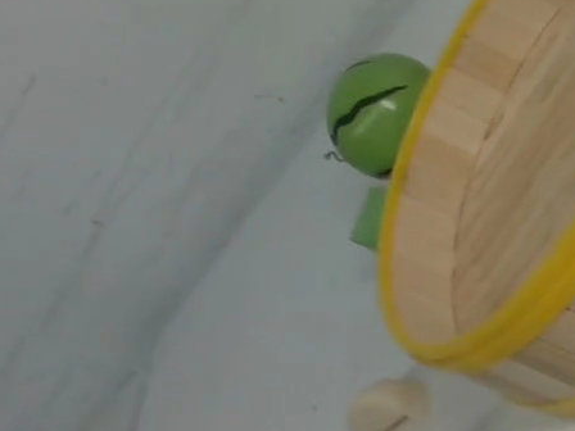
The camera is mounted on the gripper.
Between the surface at (571, 71) and the surface at (158, 212), which is at greater depth?
Answer:
The surface at (158, 212)
How far from the camera would you say the surface at (18, 198) is? (Unit: mm) A rough figure will do.
Answer:
1187 millimetres
How far off is the surface at (42, 132) from whoever took this picture? (Unit: mm) A rough figure will do.
Answer:
1118 millimetres
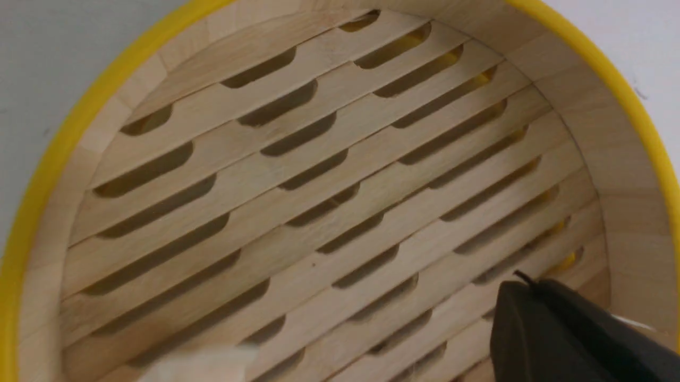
Between the surface at (618, 19) and the surface at (526, 59), which is at greater depth?
Answer:
The surface at (618, 19)
How far from the camera would you say the surface at (596, 112) is? (Unit: mm) A rough figure will do.
Answer:
191 millimetres
How far off is the surface at (529, 118) from whoever took this picture? (Unit: mm) A rough figure will do.
Answer:
198 millimetres
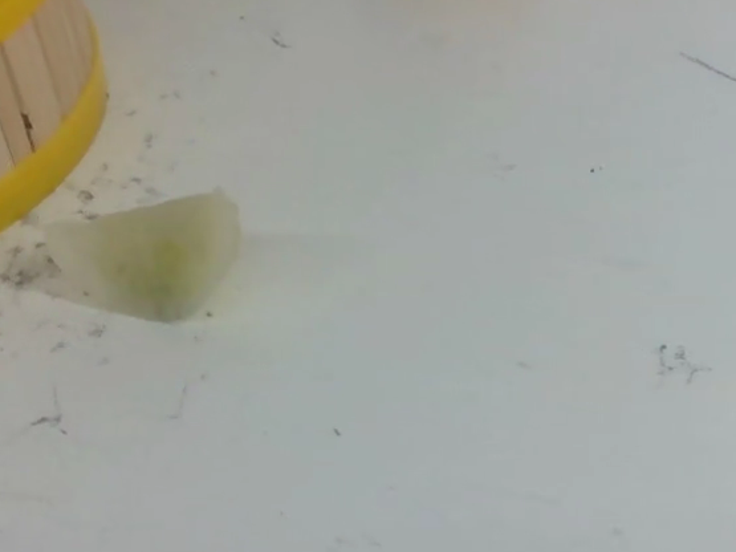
Between the surface at (566, 100) and the surface at (122, 230), which is at greater depth?
Answer:
The surface at (566, 100)
How far from the camera would you say the surface at (734, 475) is? (Unit: mm) A rough figure will do.
Answer:
277 millimetres
How far off is the surface at (264, 242) from whoever took this picture? (Unit: mm) A rough figure will do.
Answer:
368 millimetres
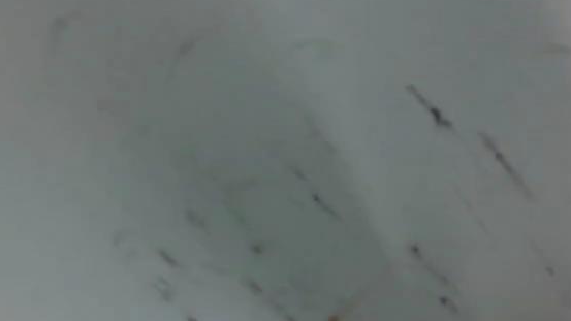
How far from the camera would you say the surface at (515, 259) is? (Unit: mm) A rough figure will do.
Answer:
131 millimetres
How far off is the surface at (372, 4) from whoever took this picture? (Unit: mm) A rough figure will do.
Answer:
125 millimetres
